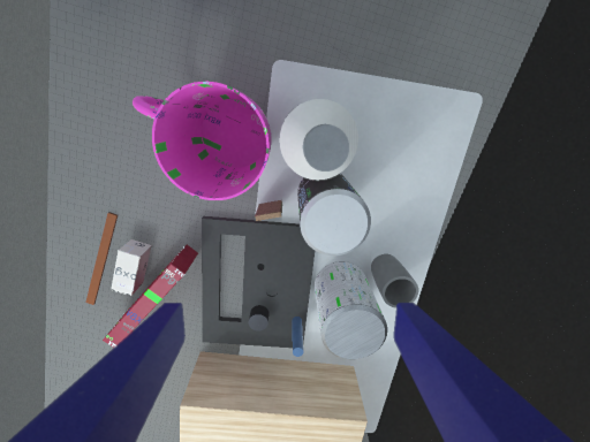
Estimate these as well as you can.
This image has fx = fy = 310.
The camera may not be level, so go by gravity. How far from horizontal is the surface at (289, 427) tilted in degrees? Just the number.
0
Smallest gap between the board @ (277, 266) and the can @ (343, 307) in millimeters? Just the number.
5
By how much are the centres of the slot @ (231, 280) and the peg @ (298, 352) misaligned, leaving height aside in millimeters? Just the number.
113
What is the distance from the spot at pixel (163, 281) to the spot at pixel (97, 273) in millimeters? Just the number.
128
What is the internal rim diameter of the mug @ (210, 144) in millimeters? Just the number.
91
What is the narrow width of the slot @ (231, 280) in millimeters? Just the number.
33
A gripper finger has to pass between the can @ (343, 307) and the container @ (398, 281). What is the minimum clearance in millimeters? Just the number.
8
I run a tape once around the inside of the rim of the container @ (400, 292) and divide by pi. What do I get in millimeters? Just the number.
37
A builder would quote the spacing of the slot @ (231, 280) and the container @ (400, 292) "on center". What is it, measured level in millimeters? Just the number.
214
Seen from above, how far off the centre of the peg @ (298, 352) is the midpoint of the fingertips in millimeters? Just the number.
210
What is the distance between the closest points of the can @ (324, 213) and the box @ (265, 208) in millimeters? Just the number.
21
